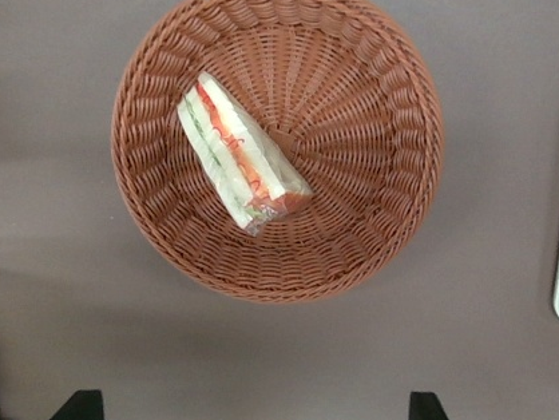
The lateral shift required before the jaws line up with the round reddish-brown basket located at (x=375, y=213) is 0.089 m to the right.
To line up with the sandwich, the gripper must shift left.
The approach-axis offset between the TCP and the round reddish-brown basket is 0.356 m.
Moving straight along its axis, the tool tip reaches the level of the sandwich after 0.270 m.
